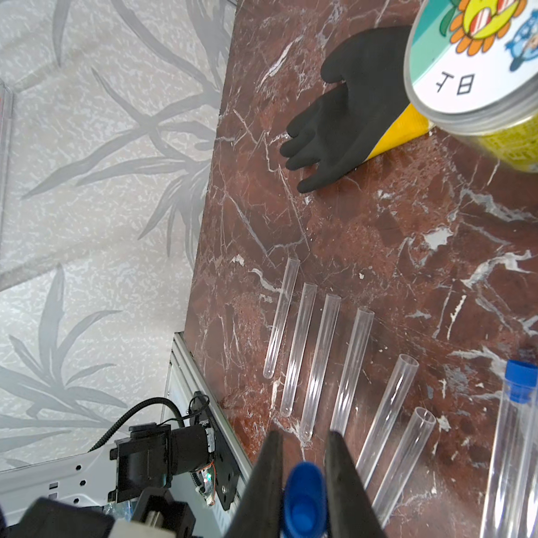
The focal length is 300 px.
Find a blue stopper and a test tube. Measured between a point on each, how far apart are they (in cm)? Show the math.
Blue stopper: pixel (522, 374), depth ≈ 16.9 cm
Test tube: pixel (292, 267), depth ≈ 36.3 cm
Difference in the image plane ≈ 14.6 cm
Depth difference = 36.3 - 16.9 = 19.4 cm
Distance = sqrt(difference in the image plane^2 + depth difference^2) = sqrt(14.6^2 + 19.4^2) = 24.3 cm
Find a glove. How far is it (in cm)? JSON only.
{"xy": [363, 118], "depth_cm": 27.2}
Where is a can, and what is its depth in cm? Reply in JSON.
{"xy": [531, 77], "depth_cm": 11.3}
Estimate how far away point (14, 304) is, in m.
0.577
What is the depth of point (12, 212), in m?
0.540
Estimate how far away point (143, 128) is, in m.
0.613
